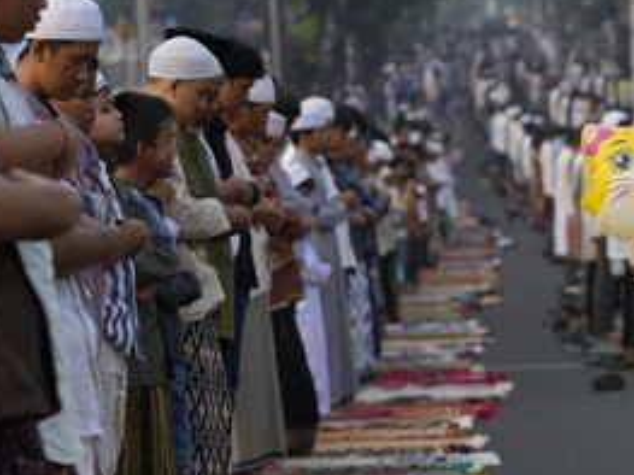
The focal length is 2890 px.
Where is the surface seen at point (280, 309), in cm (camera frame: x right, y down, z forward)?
(-18, 36, 1441)

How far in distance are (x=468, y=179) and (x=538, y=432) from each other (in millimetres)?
56766

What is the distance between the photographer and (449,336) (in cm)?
2539

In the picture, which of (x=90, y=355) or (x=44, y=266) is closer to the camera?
(x=44, y=266)

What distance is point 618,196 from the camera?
10.6m

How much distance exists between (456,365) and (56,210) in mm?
17215

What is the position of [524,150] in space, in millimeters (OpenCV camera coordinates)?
(3481, -1457, 48576)

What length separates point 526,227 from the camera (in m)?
49.1

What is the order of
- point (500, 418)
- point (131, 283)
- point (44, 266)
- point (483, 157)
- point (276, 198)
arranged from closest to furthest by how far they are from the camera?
point (44, 266) → point (131, 283) → point (276, 198) → point (500, 418) → point (483, 157)

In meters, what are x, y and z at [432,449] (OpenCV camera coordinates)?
(0.59, 1.07, 14.64)

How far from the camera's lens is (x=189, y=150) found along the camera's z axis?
1093 cm

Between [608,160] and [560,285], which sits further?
[560,285]

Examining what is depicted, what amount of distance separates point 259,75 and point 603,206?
2.64 metres

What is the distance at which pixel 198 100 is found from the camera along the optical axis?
35.9 feet

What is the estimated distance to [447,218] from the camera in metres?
44.7

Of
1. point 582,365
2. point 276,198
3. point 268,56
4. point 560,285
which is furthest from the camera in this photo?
point 268,56

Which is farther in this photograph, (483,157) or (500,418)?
(483,157)

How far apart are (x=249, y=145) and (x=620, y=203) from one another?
3464 mm

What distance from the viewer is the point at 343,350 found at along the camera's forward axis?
1808 centimetres

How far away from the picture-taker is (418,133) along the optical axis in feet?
136

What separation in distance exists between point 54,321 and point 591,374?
1550cm

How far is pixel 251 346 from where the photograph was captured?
1291 cm

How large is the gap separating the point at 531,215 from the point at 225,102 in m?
36.9
